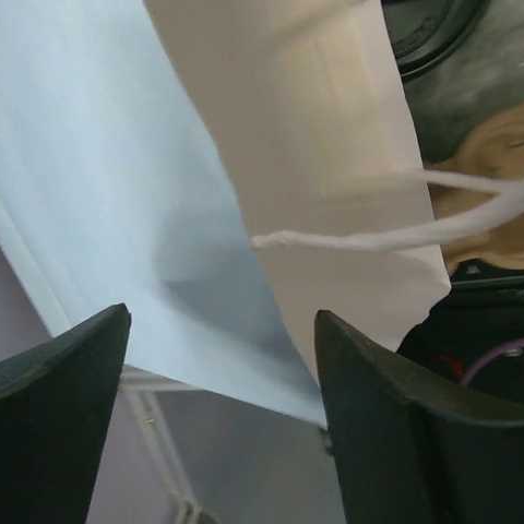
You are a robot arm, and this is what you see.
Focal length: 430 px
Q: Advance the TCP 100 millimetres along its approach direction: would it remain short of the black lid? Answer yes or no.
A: yes
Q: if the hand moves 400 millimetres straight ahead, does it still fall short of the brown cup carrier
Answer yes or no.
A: no
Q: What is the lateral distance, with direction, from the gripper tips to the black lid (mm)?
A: right 126 millimetres
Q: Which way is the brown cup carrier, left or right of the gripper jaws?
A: right
